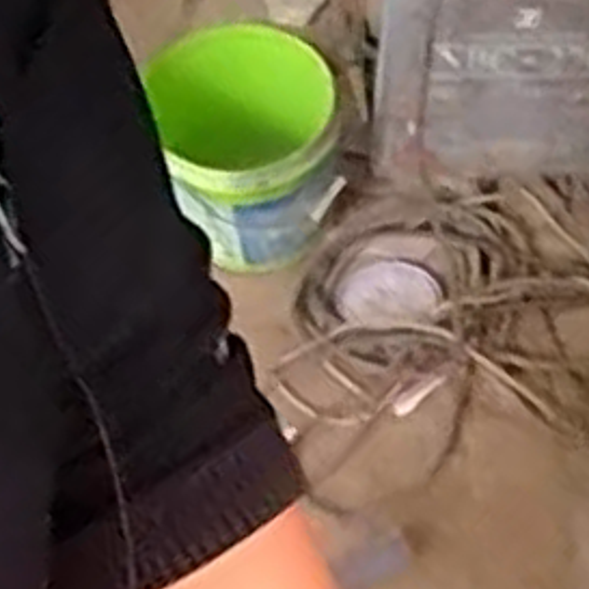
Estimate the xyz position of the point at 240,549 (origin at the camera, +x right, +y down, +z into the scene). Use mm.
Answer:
(-16, 80, 430)

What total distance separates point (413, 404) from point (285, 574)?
1304mm

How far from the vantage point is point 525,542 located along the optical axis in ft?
5.167

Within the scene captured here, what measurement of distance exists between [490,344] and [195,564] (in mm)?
1336

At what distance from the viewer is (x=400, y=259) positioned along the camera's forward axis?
1.836 m

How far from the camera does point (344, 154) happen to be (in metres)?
1.907

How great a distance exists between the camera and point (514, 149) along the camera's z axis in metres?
1.809

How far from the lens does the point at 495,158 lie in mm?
1814

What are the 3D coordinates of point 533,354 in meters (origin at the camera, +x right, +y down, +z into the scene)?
(0.319, 0.081, 1.732)

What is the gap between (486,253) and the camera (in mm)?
1823

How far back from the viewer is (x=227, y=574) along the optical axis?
0.431 meters

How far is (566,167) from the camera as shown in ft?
6.099

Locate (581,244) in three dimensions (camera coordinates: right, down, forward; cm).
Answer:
(41.0, -7.0, 184.1)

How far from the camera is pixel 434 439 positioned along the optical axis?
5.570 ft
